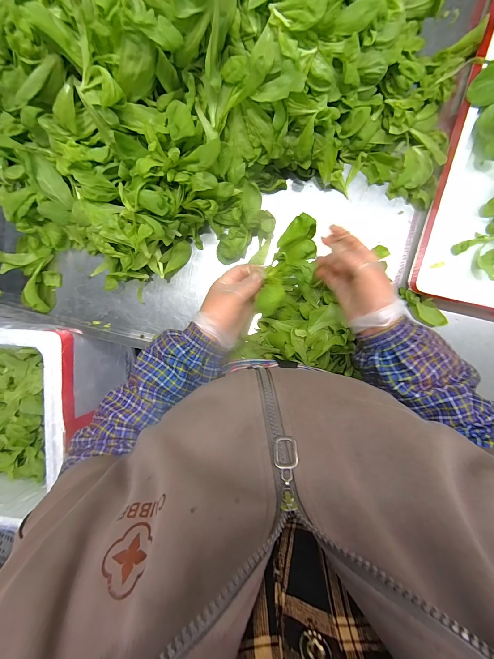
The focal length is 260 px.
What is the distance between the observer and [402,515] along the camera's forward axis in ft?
0.517

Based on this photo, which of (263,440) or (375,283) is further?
(375,283)

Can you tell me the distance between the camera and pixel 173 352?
31.5 cm

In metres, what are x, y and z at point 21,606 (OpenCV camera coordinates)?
(-0.125, 0.154, 0.144)

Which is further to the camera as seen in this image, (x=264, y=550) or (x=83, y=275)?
(x=83, y=275)

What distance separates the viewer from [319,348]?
1.404ft

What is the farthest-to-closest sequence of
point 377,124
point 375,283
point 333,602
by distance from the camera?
1. point 377,124
2. point 375,283
3. point 333,602

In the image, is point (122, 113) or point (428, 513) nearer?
point (428, 513)

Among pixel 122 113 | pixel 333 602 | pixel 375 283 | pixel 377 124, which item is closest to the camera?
pixel 333 602

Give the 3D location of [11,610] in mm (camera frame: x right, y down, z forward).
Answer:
(-130, 155, 143)

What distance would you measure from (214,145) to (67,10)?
0.678 ft

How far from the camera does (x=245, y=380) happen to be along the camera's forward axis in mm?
244

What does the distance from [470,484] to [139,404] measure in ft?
1.085

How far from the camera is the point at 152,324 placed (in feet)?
1.635

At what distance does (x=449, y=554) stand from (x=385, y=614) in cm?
5.3

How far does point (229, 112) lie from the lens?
0.364m

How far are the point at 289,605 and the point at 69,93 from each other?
0.567 metres

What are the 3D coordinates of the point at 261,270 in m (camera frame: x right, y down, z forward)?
(0.019, -0.078, 0.343)

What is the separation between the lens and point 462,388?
0.948ft

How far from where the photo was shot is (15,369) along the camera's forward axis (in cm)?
61.2

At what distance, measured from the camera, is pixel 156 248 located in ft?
1.464

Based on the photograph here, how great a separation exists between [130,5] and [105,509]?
1.587 ft

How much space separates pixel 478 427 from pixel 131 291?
552 millimetres
